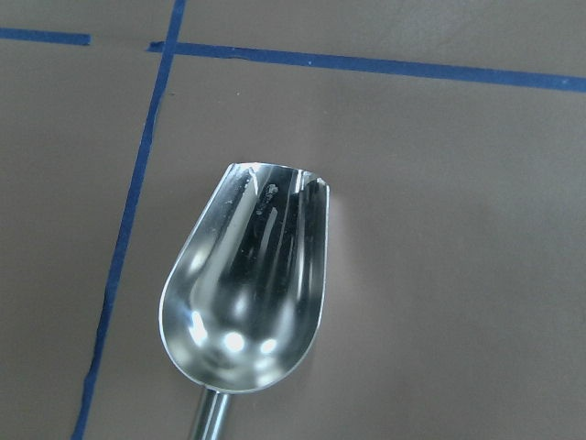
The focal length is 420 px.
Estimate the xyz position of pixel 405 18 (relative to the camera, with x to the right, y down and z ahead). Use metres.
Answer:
(0.080, -0.143, 0.304)

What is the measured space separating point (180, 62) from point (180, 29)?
2.8 cm

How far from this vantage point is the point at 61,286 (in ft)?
1.063

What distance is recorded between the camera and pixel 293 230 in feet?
0.932

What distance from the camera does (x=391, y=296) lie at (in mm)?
280

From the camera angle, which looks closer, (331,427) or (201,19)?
(331,427)

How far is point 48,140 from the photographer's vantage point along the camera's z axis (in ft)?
1.127

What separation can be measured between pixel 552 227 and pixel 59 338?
0.355 meters

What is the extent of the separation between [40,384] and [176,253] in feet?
0.469

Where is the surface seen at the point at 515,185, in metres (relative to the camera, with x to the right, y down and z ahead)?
(0.144, -0.022, 0.276)

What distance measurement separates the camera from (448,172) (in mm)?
285

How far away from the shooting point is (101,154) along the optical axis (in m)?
0.333

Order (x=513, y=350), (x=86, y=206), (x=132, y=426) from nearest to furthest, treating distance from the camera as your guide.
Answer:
(x=513, y=350) → (x=132, y=426) → (x=86, y=206)

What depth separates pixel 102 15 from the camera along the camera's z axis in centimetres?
35.0

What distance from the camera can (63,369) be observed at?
31.4cm

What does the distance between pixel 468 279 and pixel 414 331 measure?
0.049 metres

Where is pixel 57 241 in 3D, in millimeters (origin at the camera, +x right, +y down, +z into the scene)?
(-185, 18, 330)

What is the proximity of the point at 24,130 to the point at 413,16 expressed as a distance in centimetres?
32.0

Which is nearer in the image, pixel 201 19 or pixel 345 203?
pixel 345 203

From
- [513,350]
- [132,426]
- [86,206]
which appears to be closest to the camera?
[513,350]

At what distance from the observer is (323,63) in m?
0.310

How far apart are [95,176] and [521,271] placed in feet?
1.028

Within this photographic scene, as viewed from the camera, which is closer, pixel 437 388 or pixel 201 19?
pixel 437 388
